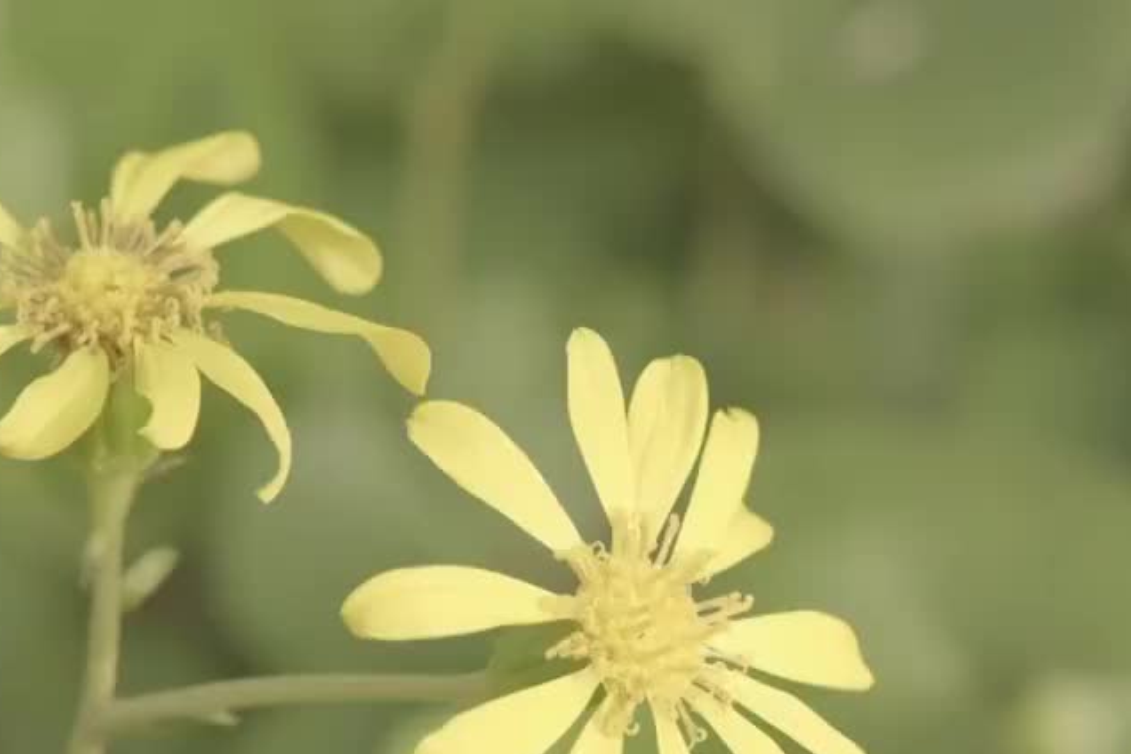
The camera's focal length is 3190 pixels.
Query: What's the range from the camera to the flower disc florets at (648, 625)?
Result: 27.2cm.
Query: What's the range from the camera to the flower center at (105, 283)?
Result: 27.0cm.
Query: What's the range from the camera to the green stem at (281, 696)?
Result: 26.5cm.
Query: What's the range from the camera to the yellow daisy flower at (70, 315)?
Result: 27.0cm.
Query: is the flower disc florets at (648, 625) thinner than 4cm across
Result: Yes.
